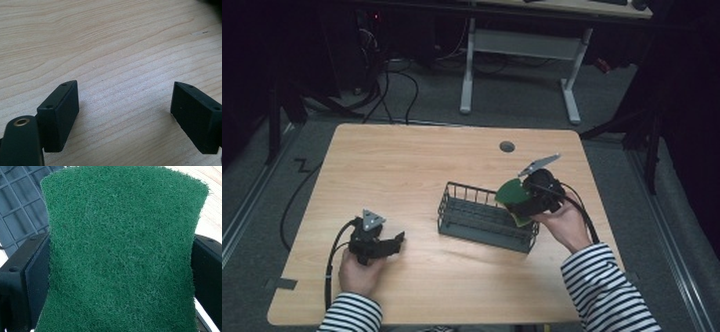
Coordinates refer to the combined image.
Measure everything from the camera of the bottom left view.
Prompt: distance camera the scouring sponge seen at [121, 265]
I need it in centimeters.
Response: Around 7.8cm.

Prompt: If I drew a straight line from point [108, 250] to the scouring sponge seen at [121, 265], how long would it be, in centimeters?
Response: I'd say 0.7cm.

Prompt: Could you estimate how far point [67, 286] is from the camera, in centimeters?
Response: It's 7.8cm away.

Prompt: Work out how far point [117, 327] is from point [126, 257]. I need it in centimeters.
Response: Roughly 2.4cm in a straight line.

